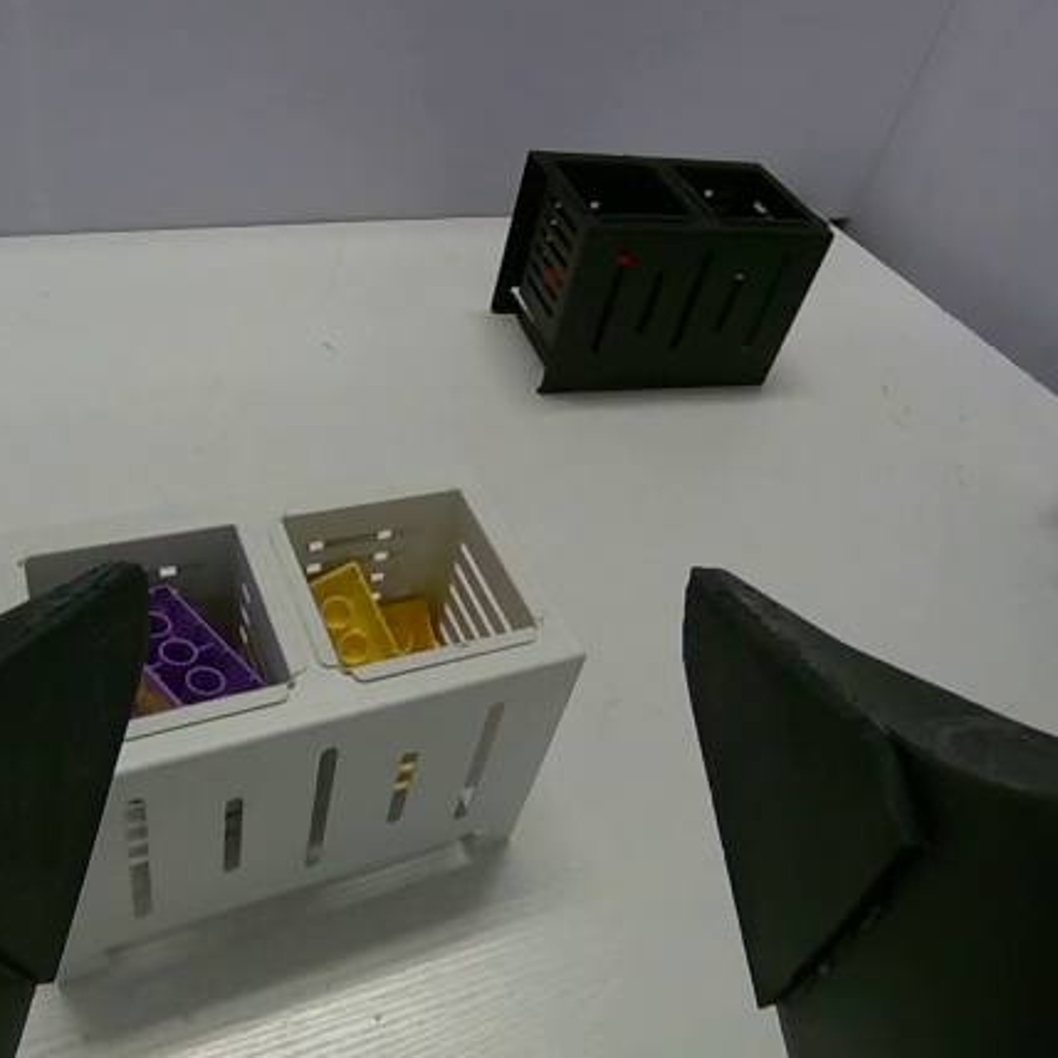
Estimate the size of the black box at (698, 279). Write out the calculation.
True span ≈ 22.1 cm
Edges: (499, 269), (810, 286)
Span in pixels = √((810 - 499)² + (286 - 269)²) = 311 px
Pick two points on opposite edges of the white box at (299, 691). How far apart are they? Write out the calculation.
True span ≈ 15.0 cm
Edges: (264, 499), (334, 879)
Span in pixels = √((334 - 264)² + (879 - 499)²) = 386 px
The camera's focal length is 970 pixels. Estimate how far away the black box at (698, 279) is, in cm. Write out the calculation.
Distance from the camera = focal length × true span / span in pixels = 970 × 22.1 / 311 = 68.9 cm
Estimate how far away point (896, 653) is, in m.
0.550
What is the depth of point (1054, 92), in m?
0.835
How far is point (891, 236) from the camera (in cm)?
100.8
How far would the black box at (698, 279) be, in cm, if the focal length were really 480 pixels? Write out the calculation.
Distance from the camera = focal length × true span / span in pixels = 480 × 22.1 / 311 = 34.1 cm
